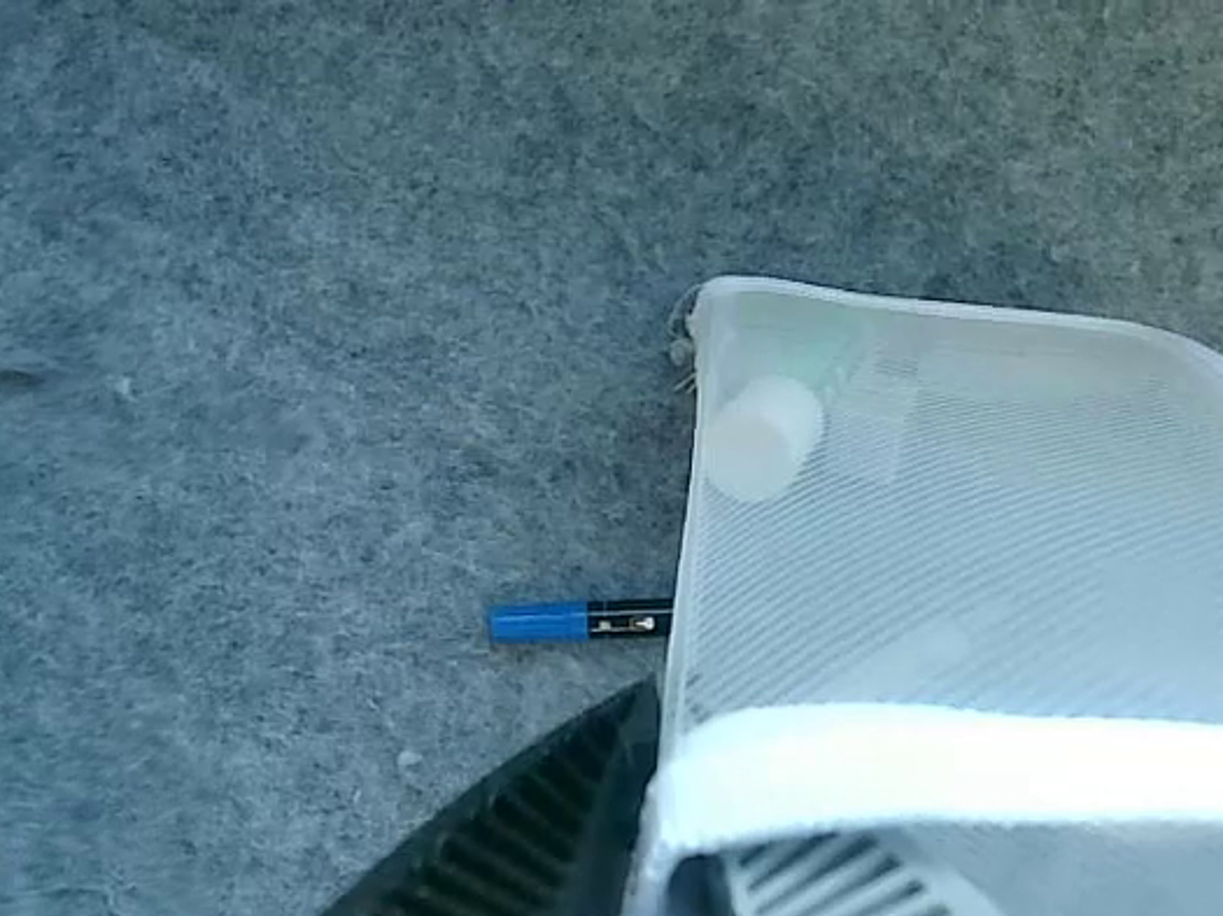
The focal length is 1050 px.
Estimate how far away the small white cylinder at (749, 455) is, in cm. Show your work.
Actual size: about 3.4 cm
Opposite edges: (724, 495), (796, 383)
Apparent size = sqrt((796 - 724)^2 + (495 - 383)^2) = 133 px
Depth = focal length * actual size / apparent size = 1050 * 3.4 / 133 = 26.8 cm
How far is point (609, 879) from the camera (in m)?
0.109
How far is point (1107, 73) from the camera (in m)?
0.286
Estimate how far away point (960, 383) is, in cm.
26.7
